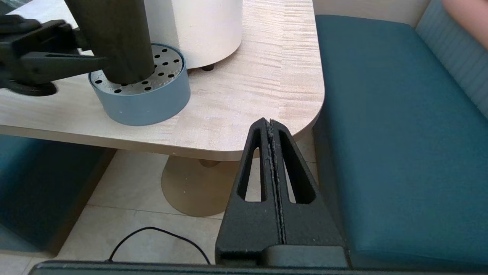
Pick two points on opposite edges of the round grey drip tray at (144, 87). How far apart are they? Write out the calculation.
Physical size ~ 11.3 cm
Opposite edges: (103, 107), (185, 69)
Apparent size = sqrt((185 - 103)**2 + (107 - 69)**2) = 90 px
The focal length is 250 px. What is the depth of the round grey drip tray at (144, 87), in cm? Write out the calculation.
Depth = focal length * physical size / apparent size = 250 * 11.3 / 90 = 31.4 cm
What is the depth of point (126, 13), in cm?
24.7
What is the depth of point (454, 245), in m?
0.535
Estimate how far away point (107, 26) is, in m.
0.246
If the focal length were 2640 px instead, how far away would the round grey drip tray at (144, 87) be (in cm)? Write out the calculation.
Depth = focal length * physical size / apparent size = 2640 * 11.3 / 90 = 331.5 cm
